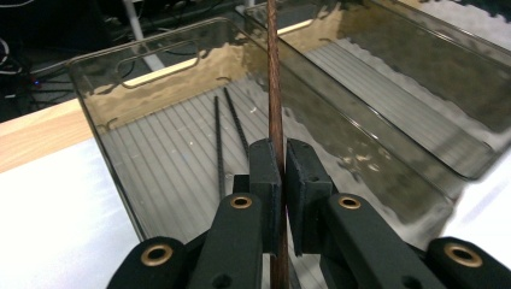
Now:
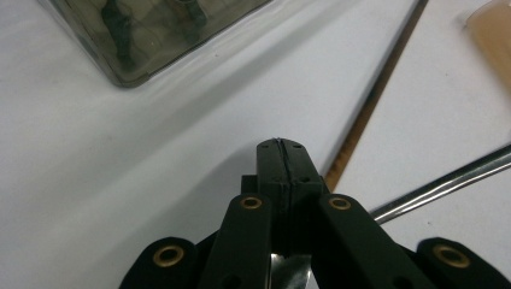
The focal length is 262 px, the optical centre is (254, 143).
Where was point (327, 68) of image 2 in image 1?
out of view
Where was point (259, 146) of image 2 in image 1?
on the gripper
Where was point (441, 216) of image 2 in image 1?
out of view
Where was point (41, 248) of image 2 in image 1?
out of view
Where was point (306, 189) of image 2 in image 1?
on the gripper
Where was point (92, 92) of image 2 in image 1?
out of view
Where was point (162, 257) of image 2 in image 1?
on the gripper
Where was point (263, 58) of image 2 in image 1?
out of view
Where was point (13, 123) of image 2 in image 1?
out of view
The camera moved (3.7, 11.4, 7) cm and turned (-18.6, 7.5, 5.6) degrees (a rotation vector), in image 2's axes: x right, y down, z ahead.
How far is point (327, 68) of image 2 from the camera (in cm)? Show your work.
Same point in image 1: out of view, so can't triangulate
Depth by eye ≈ 13.6 cm
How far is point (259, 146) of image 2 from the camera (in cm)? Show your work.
Same point in image 1: it moves with the camera, so can't triangulate
Depth by eye ≈ 11.2 cm
